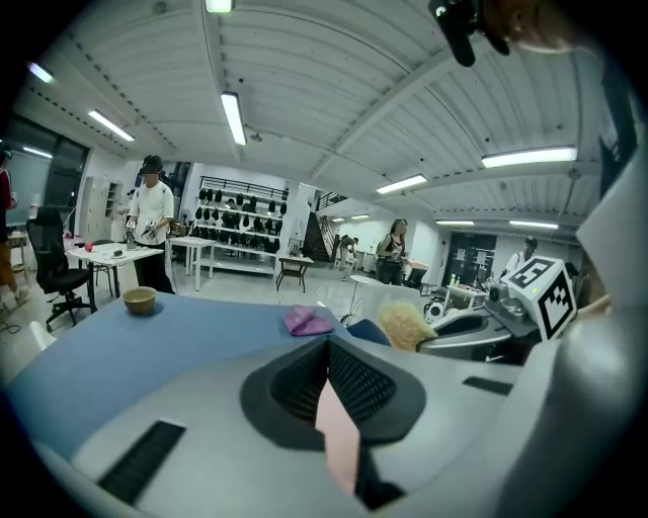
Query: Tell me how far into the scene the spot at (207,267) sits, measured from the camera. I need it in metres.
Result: about 2.819 m
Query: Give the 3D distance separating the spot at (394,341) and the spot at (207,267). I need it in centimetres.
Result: about 367.9 cm
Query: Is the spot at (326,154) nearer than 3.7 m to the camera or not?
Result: yes
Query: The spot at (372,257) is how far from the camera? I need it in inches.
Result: about 177.3 in
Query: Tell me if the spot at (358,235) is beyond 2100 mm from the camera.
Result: yes
